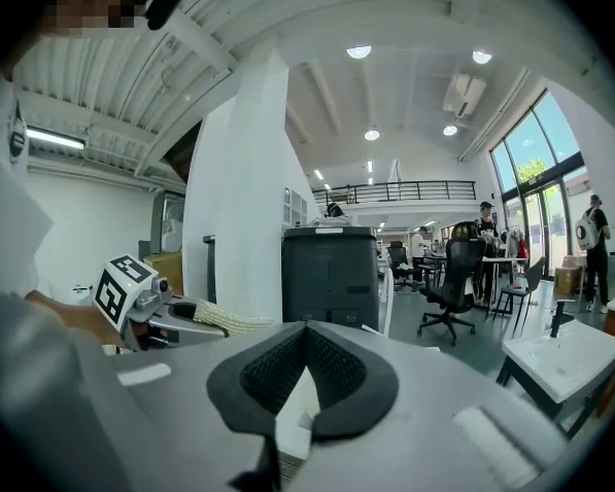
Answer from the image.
Q: Camera-to-pixel 279,185 range? (in meters) Just the number.
A: 0.76
Q: If I'm looking through this camera, how far away is pixel 441,267? (in meters) Just the number.
A: 3.06
Q: Determine whether pixel 408,116 or pixel 419,141 is closer to the camera.
A: pixel 408,116
